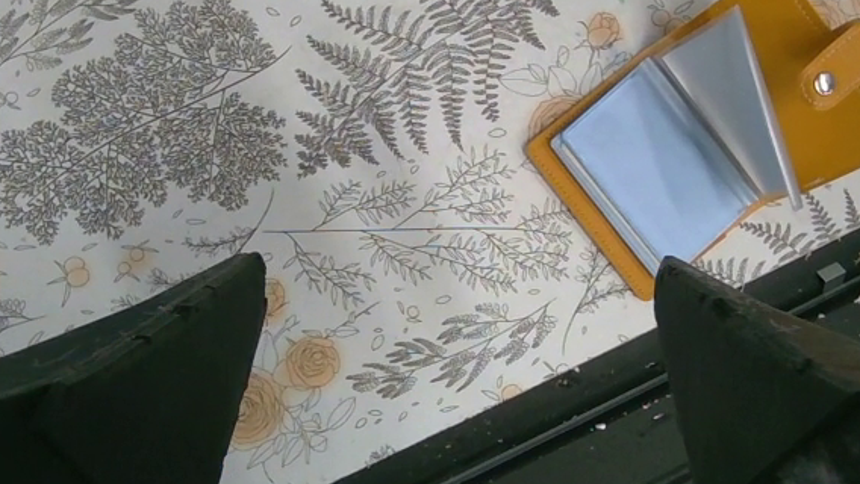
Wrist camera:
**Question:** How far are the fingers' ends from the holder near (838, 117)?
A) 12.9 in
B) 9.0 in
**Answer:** B)

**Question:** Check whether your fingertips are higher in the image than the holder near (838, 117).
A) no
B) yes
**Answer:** A)

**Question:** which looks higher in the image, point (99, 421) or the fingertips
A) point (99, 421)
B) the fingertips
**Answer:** B)

